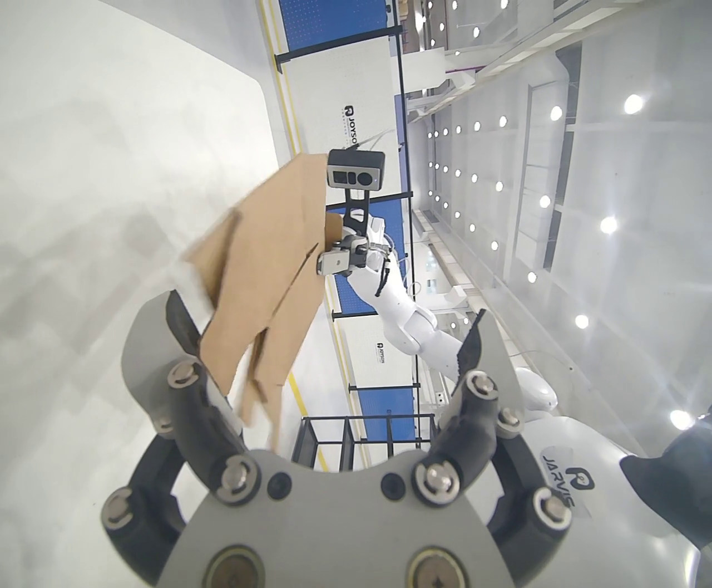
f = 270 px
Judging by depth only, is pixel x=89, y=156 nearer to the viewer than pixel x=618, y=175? Yes
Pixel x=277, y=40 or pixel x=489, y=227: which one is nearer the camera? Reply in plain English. Between pixel x=277, y=40 and pixel x=489, y=227, the one more in the foreground is pixel x=277, y=40.
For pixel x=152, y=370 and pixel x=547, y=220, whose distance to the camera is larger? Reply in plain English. In terms of distance to the camera, between pixel x=152, y=370 and pixel x=547, y=220 the larger belongs to pixel x=547, y=220.
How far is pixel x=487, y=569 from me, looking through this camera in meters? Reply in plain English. Looking through the camera, pixel x=487, y=569 is about 0.04 meters away.
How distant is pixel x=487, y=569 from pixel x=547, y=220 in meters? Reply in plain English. In the real scene, pixel x=547, y=220 and pixel x=487, y=569 are separated by 5.33 meters, point to point.
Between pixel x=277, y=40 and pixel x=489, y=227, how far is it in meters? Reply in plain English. From pixel x=489, y=227 to pixel x=277, y=40 it is 4.93 meters.
